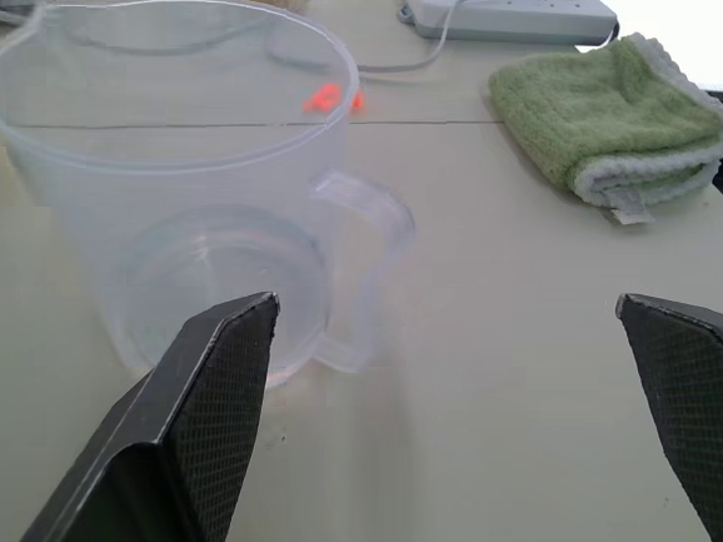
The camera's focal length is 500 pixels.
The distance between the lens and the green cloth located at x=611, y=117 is 299 mm.
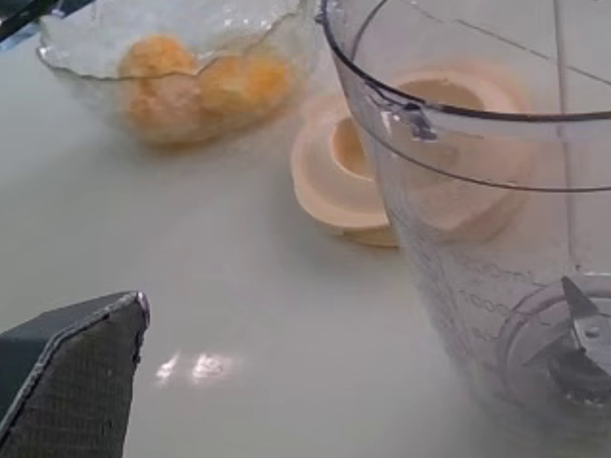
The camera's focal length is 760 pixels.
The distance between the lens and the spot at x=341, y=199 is 375 mm.
